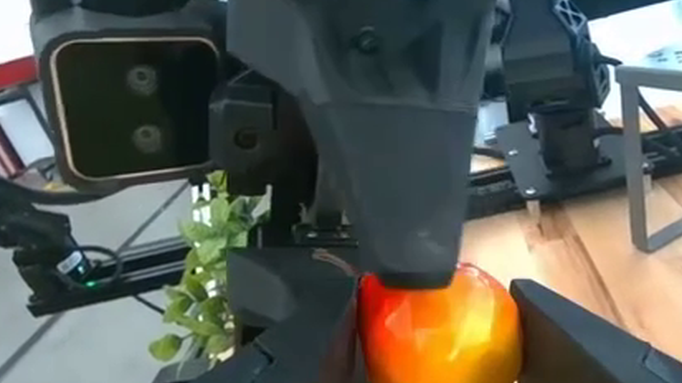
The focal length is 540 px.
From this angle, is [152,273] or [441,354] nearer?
[441,354]

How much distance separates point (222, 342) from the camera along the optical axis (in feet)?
1.049

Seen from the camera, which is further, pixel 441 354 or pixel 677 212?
pixel 677 212

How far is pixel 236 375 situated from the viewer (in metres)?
0.066

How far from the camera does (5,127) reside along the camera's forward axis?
4.273 metres

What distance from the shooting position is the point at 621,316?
352mm

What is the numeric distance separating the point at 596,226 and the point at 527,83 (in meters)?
0.144

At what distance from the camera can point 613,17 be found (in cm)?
80.3

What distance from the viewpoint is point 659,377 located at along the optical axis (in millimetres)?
62

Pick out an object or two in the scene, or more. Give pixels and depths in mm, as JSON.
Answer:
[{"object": "orange-red fruit", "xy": [438, 350], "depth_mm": 81}]

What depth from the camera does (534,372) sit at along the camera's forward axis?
0.090 metres

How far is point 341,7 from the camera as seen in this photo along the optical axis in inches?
4.39

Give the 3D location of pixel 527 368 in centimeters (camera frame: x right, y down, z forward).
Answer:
(3.3, 3.2, 9.2)

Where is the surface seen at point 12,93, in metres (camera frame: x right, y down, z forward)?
(-2.353, -0.705, 4.121)

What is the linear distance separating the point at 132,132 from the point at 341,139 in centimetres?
8.8

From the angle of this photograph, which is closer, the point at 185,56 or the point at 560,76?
the point at 185,56

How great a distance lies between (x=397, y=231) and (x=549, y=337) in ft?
0.099

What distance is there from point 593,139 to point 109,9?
0.470 metres
